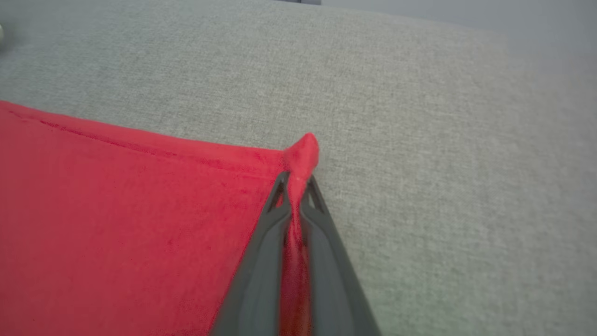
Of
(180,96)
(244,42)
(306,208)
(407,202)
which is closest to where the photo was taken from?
(306,208)

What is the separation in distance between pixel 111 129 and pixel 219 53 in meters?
0.080

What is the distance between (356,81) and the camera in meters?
0.140

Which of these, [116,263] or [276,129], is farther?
[276,129]

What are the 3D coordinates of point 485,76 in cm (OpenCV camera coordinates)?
(12.5, -6.1, 14.8)

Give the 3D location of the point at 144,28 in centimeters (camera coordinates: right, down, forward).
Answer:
(-11.7, -10.6, 16.6)

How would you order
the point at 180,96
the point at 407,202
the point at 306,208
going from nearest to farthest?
the point at 306,208 → the point at 407,202 → the point at 180,96

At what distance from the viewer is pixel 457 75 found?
147 mm

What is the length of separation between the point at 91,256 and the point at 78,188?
34 millimetres

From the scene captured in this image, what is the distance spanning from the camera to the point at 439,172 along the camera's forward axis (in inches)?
4.40

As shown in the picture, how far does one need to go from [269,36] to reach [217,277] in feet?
0.512

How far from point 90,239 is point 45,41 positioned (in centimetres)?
18.0

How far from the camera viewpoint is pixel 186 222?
9.5cm

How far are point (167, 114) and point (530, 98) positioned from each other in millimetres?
223

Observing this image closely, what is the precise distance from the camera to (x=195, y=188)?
0.102m

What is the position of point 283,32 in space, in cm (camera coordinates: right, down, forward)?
(-1.2, -10.0, 16.6)

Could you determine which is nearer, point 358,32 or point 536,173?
point 536,173

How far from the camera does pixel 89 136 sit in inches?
4.48

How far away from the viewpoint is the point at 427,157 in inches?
4.54

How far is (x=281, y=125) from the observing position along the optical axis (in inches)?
4.81

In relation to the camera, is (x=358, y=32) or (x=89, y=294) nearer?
(x=89, y=294)

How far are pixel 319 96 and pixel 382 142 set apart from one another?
0.045m

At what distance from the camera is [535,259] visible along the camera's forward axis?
9.4 cm
